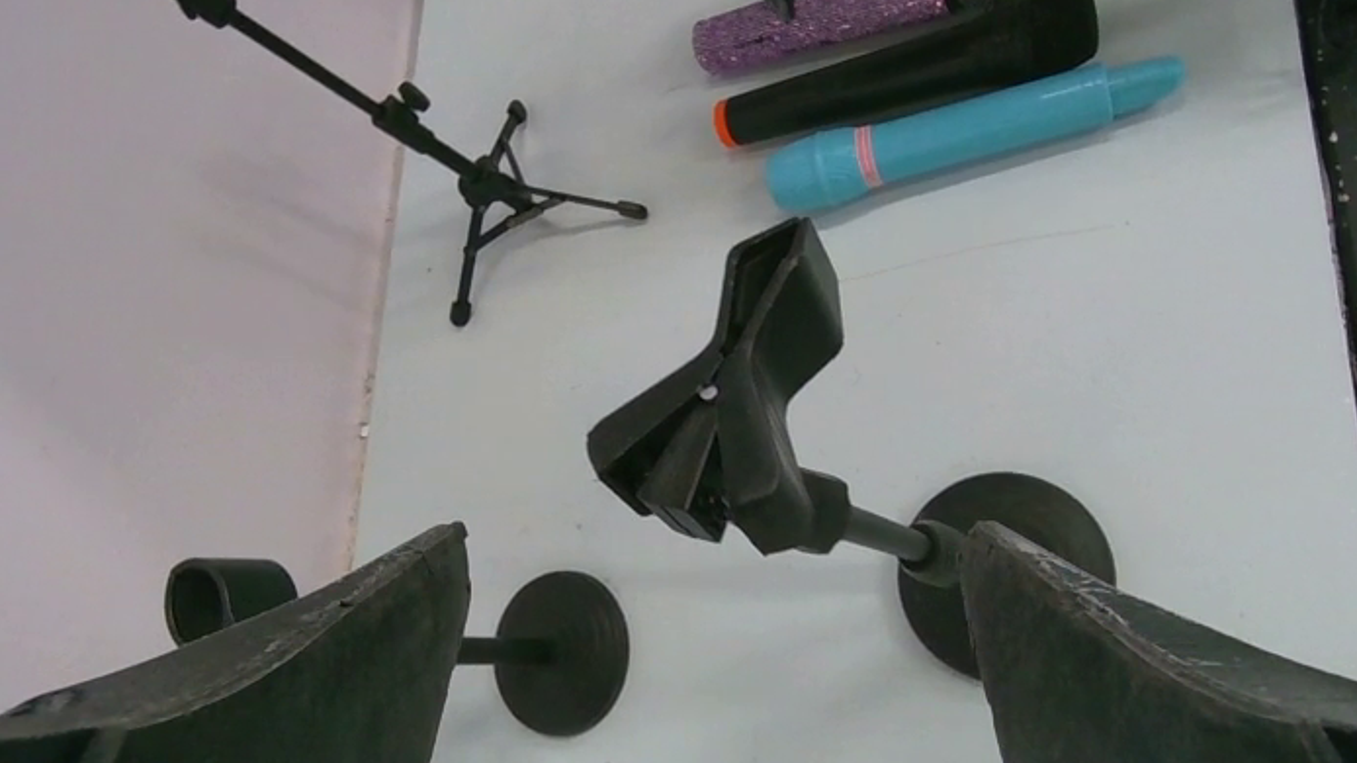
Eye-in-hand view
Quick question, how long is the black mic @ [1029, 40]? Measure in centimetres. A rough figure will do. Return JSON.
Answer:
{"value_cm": 24}
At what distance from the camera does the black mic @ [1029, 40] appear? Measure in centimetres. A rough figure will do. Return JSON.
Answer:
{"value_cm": 46}
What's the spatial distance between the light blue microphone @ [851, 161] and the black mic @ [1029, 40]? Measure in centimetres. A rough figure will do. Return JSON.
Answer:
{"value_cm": 12}
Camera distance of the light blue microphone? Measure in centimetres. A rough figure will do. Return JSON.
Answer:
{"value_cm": 51}
